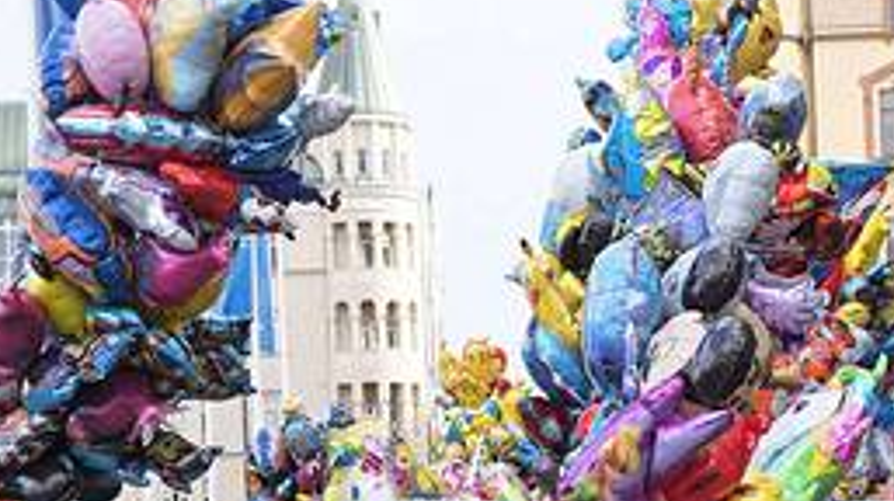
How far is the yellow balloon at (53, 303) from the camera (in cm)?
866.4
